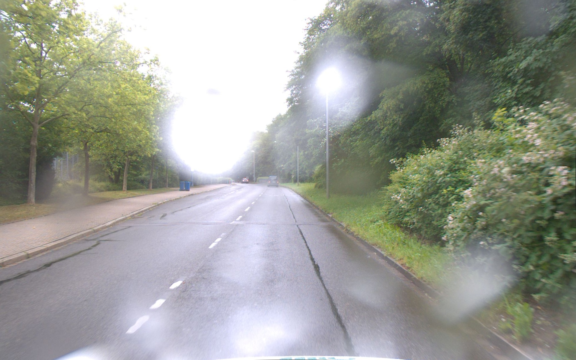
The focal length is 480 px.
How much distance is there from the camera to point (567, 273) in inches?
183

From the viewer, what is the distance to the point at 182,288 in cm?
663

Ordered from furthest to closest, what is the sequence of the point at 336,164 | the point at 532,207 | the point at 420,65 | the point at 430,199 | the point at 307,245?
the point at 336,164 → the point at 420,65 → the point at 307,245 → the point at 430,199 → the point at 532,207

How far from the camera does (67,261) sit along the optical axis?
9325mm

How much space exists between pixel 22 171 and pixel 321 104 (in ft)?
61.8

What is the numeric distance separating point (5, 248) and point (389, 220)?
9515mm

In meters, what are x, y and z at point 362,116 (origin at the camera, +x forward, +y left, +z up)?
(24.54, -3.53, 2.91)

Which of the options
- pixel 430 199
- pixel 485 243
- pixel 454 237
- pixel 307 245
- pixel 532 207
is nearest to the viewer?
pixel 532 207

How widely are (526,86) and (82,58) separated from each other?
60.0 ft

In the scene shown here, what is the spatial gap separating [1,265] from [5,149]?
15305 mm

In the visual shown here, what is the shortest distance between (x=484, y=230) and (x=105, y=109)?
22.1 meters

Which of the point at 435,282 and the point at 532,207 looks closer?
the point at 532,207

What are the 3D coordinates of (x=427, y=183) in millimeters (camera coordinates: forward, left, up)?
(9530, -2659, -124)

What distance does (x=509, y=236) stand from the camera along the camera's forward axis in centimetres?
550

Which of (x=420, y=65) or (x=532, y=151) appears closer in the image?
(x=532, y=151)

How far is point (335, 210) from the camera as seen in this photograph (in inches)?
798

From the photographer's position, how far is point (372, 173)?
86.8ft

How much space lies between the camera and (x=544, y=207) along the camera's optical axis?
16.1 ft

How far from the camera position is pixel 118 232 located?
14.0 m

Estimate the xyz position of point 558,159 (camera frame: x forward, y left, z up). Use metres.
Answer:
(4.89, -2.68, 0.17)

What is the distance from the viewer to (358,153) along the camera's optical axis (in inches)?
1085

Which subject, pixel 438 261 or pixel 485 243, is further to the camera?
pixel 438 261

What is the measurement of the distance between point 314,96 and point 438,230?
2540cm
